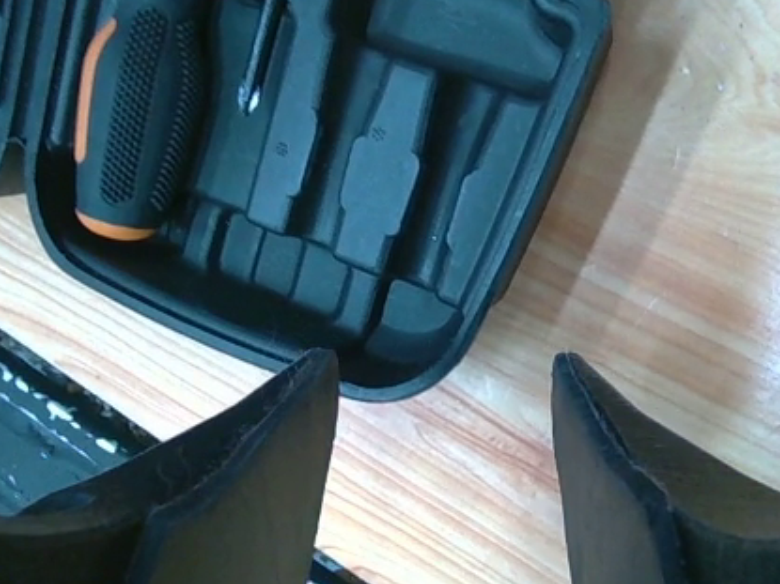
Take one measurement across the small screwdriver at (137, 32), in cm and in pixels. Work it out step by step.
True size ~ 2.5 cm
Edge pixels: (100, 28), (199, 39)
Size in the image = sqrt((199 - 100)**2 + (39 - 28)**2) = 100 px
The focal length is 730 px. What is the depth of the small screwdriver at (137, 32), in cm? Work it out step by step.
Depth = focal length * true size / size in the image = 730 * 2.5 / 100 = 18.2 cm
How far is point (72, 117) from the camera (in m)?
0.205
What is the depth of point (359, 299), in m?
0.199
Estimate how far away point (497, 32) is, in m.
0.180
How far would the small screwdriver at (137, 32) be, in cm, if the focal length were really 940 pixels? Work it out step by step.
Depth = focal length * true size / size in the image = 940 * 2.5 / 100 = 23.5 cm
